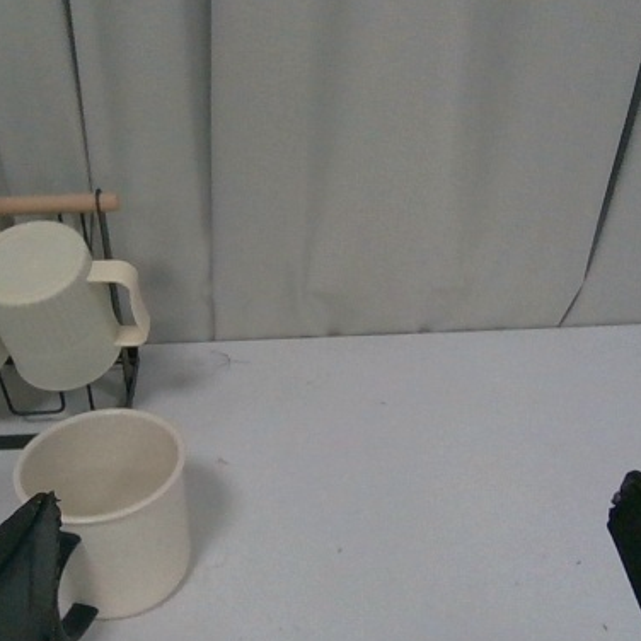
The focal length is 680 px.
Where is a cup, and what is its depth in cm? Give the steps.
Pixel: (109, 464)
Edges: (79, 416), (153, 605)
Size in pixels = sqrt((153 - 79)^2 + (605 - 416)^2) = 203 px
True size: about 11.9 cm
Depth = focal length * true size / size in pixels = 680 * 11.9 / 203 = 39.9 cm
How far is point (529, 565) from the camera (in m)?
0.416
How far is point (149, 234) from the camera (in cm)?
57.5
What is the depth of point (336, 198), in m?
0.562
